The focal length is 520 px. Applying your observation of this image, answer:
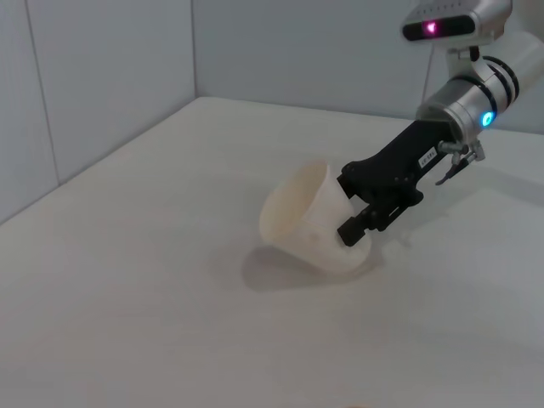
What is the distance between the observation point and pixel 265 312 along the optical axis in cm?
42.8

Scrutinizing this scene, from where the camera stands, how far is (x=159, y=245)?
1.671 feet

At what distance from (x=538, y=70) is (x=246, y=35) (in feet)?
1.67

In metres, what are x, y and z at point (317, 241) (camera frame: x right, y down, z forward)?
(0.043, 0.030, 0.432)

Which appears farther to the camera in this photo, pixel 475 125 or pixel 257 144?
pixel 257 144

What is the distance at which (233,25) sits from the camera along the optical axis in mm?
864

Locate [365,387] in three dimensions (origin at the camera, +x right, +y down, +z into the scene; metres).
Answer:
(0.069, 0.126, 0.364)

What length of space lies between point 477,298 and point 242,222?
240mm

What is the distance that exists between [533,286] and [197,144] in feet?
1.51

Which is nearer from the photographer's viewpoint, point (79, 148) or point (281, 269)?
point (281, 269)

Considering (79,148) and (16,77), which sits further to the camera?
(79,148)

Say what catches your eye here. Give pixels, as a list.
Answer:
- cup (302, 217)

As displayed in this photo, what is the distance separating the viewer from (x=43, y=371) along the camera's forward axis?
364 mm

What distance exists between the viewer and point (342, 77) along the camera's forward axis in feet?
2.82

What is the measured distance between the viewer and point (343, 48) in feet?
2.74

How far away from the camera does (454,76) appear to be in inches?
19.22

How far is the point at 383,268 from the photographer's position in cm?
49.1

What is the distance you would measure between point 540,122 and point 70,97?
693mm
